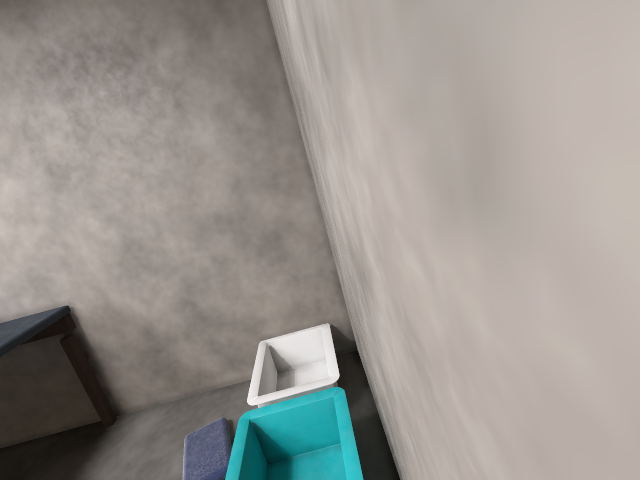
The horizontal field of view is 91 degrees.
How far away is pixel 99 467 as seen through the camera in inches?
68.63

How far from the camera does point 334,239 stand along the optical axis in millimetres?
1317

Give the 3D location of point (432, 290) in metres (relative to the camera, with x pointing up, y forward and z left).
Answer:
(-0.036, 0.223, -0.080)

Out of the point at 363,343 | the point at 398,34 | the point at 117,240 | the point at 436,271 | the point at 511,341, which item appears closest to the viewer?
the point at 511,341

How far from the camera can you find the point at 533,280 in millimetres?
110

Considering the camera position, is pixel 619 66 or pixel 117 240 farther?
pixel 117 240

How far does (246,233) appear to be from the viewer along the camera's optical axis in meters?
1.91

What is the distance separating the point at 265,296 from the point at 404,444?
141.0cm

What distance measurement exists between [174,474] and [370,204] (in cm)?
189.0

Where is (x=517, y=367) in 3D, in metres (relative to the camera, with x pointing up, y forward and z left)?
(-0.055, 0.136, -0.086)

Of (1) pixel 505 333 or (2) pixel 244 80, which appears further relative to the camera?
(2) pixel 244 80

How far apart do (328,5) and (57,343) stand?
2.53 metres

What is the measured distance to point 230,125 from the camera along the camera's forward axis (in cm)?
176.0

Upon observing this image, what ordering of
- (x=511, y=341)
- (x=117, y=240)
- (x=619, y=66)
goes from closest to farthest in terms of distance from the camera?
(x=619, y=66) < (x=511, y=341) < (x=117, y=240)

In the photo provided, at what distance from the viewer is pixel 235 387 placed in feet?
6.92

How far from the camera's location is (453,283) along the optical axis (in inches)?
7.15

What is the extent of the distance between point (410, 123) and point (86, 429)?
283.0 cm

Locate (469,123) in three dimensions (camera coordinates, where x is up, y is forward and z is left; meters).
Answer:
(0.046, 0.123, -0.059)

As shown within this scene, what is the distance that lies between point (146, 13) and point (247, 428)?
2.08 meters

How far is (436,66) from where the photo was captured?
136 millimetres

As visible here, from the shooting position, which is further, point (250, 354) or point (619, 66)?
point (250, 354)

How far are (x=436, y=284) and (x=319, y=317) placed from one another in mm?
1928

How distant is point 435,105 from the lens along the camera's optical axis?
0.15 meters
